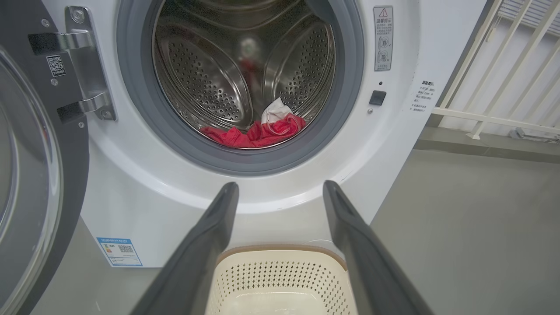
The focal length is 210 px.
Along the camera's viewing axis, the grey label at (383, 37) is 11 inches out.
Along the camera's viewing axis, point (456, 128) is 57 inches out.
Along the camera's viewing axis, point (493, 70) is 46 inches out.
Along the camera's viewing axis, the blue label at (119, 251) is 18 inches out.
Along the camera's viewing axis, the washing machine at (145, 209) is 15 inches out.
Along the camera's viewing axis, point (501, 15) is 41 inches out.
